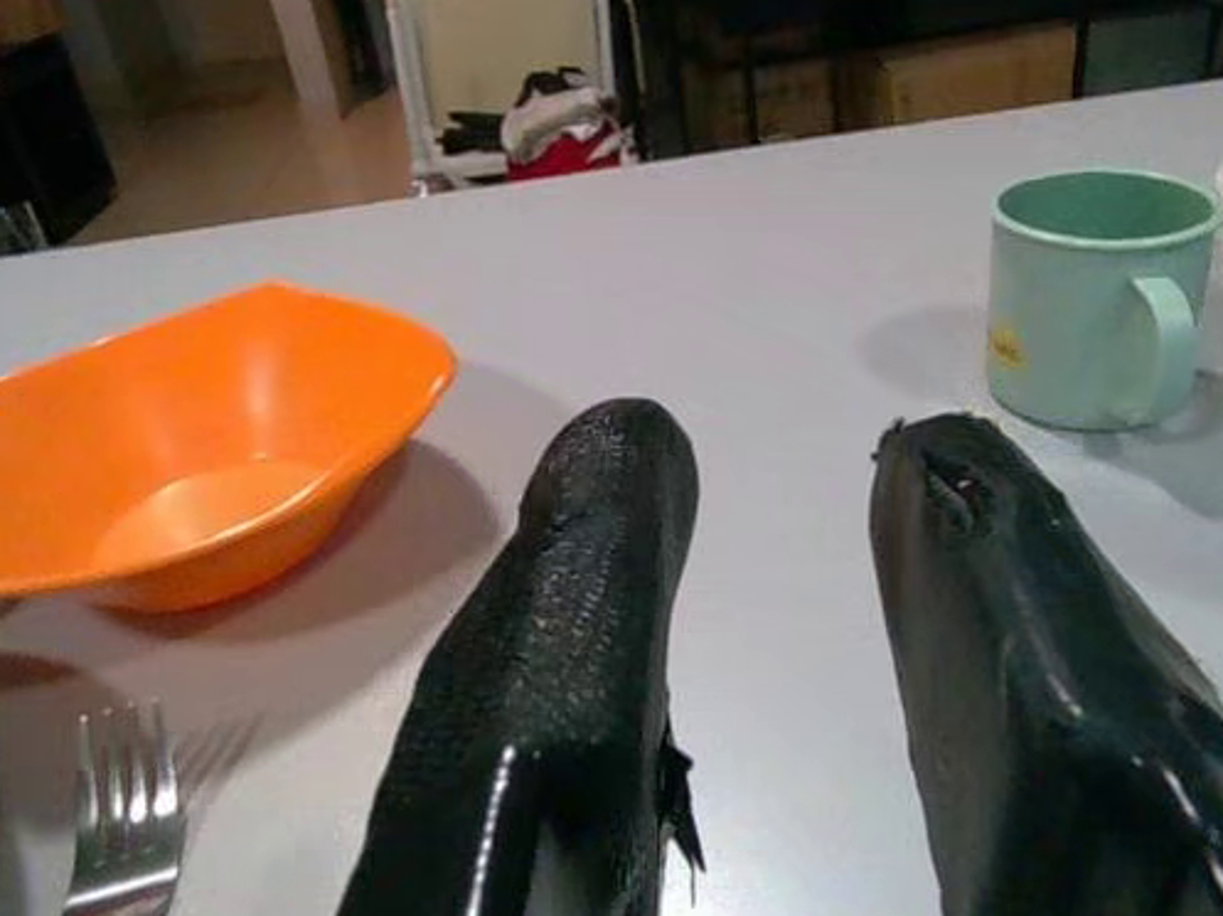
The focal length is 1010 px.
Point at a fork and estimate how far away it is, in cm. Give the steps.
Location: (111, 858)
Endpoints: (78, 831), (185, 845)
Size in pixels = sqrt((185 - 78)^2 + (845 - 831)^2) = 108 px
Real size: about 2.8 cm
Distance = focal length * real size / size in pixels = 1010 * 2.8 / 108 = 26.2 cm
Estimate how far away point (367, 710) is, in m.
0.281
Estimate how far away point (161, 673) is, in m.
0.300
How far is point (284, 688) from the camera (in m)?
0.292
